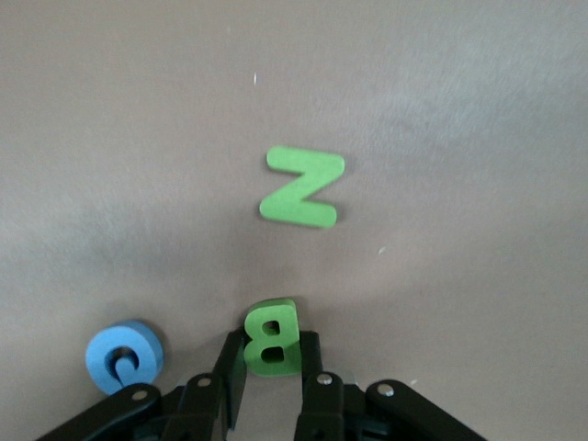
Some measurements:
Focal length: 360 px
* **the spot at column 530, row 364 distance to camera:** 6.1 inches.
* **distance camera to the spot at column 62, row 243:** 6.2 inches.
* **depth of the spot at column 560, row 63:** 5.6 inches.
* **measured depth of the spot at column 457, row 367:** 6.2 inches.
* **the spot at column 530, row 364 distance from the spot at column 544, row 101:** 4.5 inches.
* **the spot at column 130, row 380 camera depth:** 6.1 inches.
